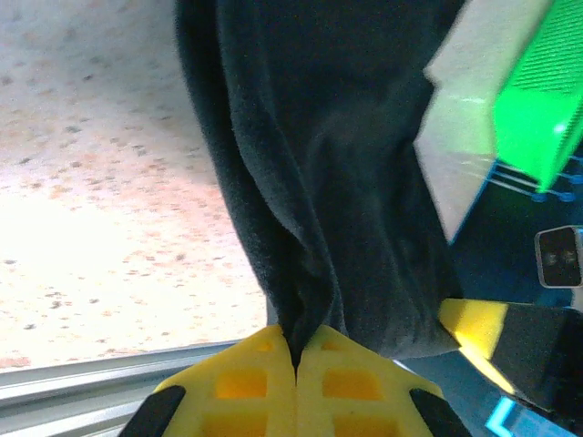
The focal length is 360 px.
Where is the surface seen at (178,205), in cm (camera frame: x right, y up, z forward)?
(-5.9, 0.7, 18.4)

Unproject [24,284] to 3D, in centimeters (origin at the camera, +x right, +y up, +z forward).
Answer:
(-11.0, -2.7, 14.5)

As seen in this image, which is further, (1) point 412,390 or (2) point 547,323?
(2) point 547,323

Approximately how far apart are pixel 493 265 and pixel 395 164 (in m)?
0.53

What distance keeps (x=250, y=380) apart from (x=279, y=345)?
1.1 cm

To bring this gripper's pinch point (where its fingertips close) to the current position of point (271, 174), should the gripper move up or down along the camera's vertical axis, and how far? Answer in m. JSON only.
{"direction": "up", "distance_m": 0.048}

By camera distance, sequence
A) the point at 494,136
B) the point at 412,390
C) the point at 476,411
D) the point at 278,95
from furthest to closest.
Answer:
the point at 476,411, the point at 494,136, the point at 278,95, the point at 412,390

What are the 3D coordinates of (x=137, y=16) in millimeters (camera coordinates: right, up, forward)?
(-58, 76, 133)

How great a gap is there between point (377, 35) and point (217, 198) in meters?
0.15

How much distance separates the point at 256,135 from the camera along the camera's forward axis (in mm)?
115

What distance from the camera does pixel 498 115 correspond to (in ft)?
1.65

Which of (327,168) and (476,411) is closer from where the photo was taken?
(327,168)

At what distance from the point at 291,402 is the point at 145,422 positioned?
24 mm

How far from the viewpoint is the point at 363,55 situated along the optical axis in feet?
0.74

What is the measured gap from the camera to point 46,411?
0.585ft

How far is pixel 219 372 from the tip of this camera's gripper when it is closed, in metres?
0.03

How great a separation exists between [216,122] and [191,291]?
125mm

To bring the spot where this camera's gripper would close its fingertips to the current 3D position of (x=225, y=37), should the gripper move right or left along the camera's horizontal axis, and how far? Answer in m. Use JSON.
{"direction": "left", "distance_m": 0.026}

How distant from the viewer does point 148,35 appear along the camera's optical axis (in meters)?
0.14

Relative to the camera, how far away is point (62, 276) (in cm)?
15.5

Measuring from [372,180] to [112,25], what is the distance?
19.4cm

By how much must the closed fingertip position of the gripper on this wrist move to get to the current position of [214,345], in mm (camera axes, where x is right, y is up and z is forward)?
(-58, -60, 168)

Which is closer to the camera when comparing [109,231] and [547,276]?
[109,231]

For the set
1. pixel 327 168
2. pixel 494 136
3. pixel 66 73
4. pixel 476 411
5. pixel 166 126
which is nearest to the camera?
pixel 66 73

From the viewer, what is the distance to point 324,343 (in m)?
0.08

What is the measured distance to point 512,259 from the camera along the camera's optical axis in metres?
0.68

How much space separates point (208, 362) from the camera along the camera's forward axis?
71mm
